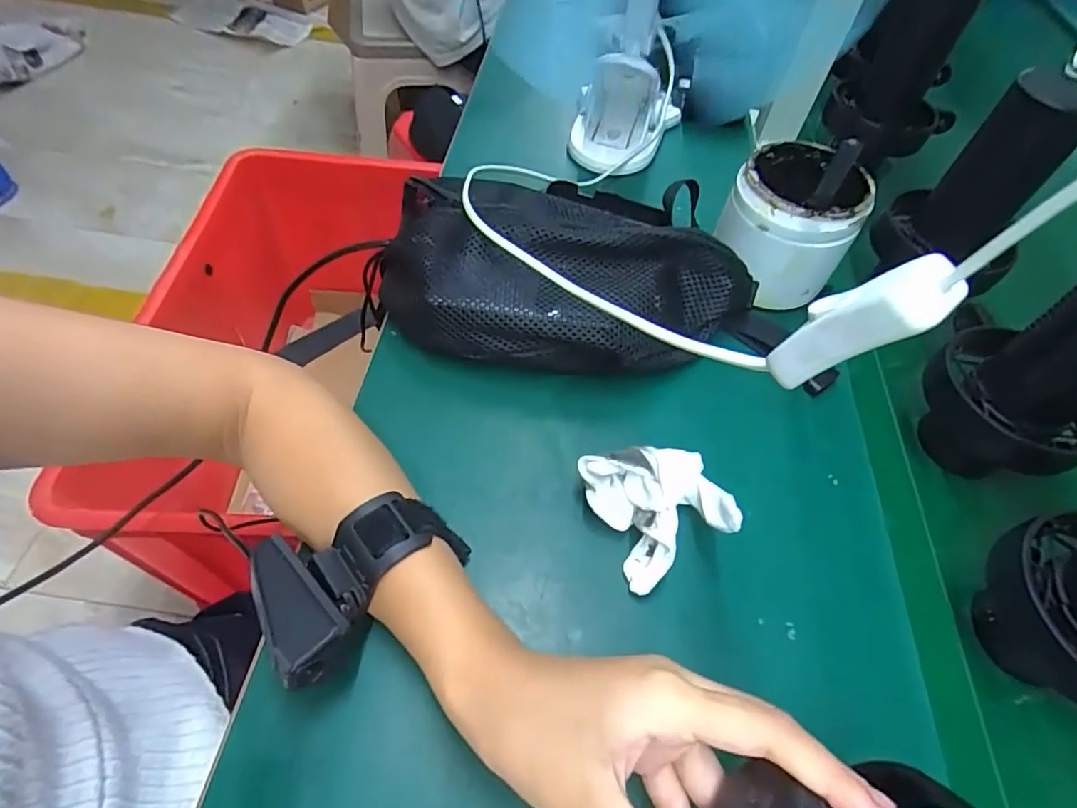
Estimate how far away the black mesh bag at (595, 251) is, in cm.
39.9
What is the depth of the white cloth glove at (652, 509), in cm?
32.2
